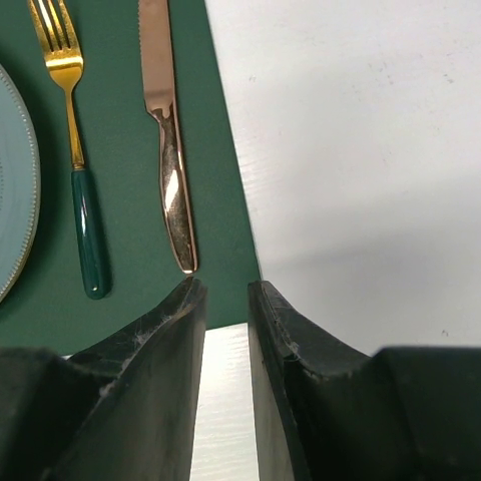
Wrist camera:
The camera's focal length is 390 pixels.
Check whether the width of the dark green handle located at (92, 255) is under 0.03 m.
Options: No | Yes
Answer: Yes
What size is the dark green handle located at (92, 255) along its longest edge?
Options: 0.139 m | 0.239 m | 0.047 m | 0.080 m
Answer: 0.080 m
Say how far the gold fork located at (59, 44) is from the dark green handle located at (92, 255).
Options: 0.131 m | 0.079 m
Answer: 0.131 m
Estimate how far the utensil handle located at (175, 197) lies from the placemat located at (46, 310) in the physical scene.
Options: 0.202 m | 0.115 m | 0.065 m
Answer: 0.115 m
